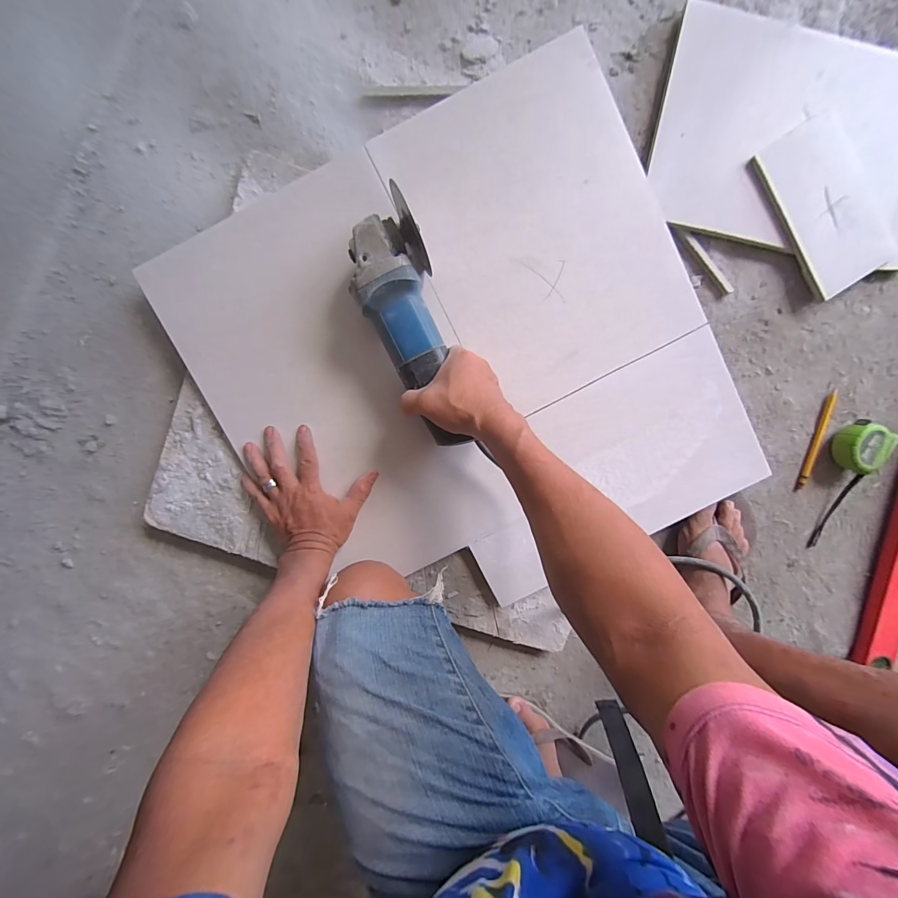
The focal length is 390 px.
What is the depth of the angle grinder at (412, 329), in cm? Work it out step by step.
Edge pixels: (390, 179), (455, 445)
Real span ≈ 30.7 cm
Span in the image = sqrt((455 - 390)^2 + (445 - 179)^2) = 274 px
Depth = focal length * real span / span in the image = 390 * 30.7 / 274 = 43.7 cm
